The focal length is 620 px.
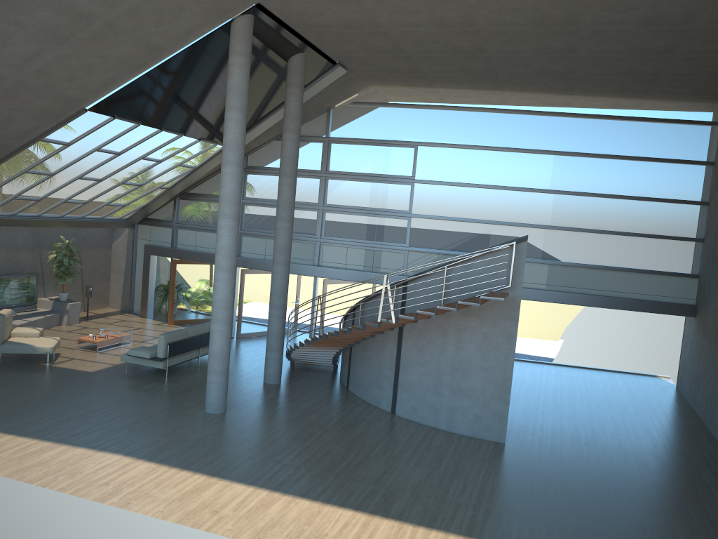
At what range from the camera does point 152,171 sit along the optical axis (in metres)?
16.0

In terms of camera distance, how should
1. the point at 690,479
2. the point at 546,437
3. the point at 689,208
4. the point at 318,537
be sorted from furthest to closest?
1. the point at 689,208
2. the point at 546,437
3. the point at 690,479
4. the point at 318,537

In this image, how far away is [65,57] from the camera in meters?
9.76

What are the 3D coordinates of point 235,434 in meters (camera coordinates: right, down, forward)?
(-2.01, 2.69, 10.14)

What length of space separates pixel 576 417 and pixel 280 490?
715 centimetres

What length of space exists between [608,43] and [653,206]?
19.0 feet

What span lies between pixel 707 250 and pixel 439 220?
6.39 m

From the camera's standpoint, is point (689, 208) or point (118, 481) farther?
point (689, 208)

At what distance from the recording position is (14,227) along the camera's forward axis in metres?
16.7

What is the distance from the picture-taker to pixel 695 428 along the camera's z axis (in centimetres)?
1273

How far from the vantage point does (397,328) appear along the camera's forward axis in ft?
38.9

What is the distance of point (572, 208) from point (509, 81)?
358 cm

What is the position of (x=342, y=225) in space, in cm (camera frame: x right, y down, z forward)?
(-45, -119, 1683)

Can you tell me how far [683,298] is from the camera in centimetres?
1540

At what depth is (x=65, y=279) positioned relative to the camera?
57.7ft

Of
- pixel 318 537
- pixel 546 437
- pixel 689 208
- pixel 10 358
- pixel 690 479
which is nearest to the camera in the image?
pixel 318 537

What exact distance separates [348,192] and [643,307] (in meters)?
8.00

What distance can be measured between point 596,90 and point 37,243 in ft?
50.1

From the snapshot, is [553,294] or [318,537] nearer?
[318,537]

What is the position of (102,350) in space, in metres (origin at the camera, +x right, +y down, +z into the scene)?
(-6.11, 1.93, 14.83)

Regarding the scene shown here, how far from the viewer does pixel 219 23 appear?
10525mm

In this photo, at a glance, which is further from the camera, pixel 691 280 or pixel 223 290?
pixel 691 280

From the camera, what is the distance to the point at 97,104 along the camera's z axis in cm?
1151
